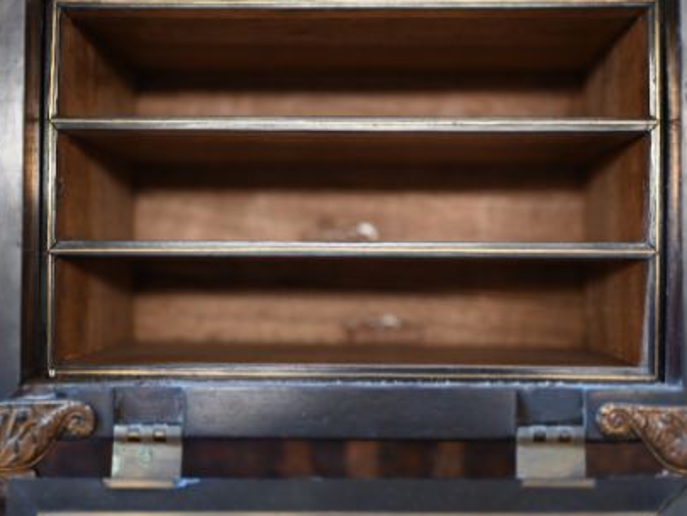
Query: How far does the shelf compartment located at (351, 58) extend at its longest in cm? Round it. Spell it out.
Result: Twenty-nine centimetres
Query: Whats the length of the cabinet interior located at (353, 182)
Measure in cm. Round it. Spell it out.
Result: Thirty-one centimetres
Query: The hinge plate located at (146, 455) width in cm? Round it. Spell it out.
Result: Three centimetres
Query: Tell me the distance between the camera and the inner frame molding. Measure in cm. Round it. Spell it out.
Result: Forty-four centimetres
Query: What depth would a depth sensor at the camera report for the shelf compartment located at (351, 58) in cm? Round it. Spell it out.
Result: Fifty-two centimetres
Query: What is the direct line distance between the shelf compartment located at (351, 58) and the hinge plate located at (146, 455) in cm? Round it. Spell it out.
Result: Twenty-two centimetres
